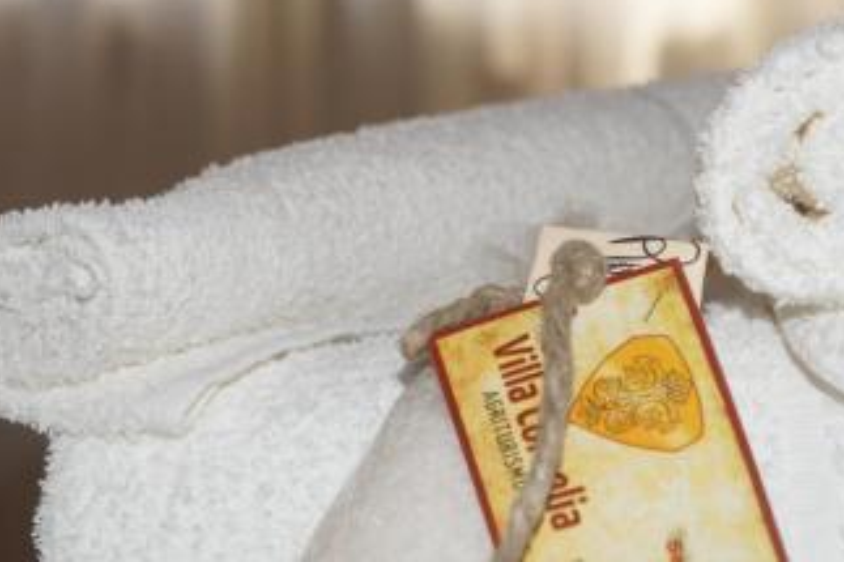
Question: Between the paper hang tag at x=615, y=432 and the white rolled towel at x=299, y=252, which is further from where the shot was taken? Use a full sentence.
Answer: Of the white rolled towel at x=299, y=252 and the paper hang tag at x=615, y=432, the one farther from the camera is the white rolled towel.

